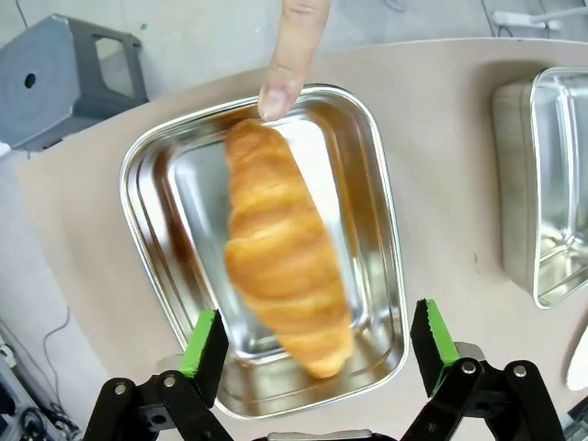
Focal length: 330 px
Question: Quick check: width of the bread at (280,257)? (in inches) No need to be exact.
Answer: About 2 inches, judging by the image.

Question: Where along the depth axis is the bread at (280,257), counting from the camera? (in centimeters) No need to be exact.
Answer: It's about 15 centimeters away.

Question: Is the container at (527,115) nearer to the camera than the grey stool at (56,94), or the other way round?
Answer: The container, by the look of it.

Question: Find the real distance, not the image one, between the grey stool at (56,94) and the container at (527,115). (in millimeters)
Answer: Best guess: 773 millimeters.

